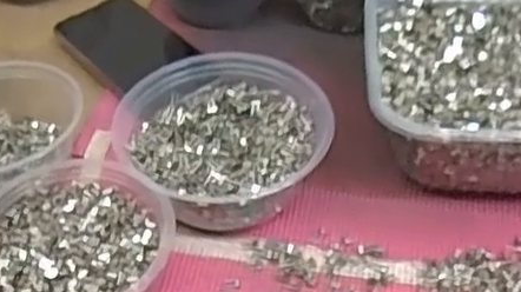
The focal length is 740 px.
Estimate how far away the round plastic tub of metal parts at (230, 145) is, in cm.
49.9
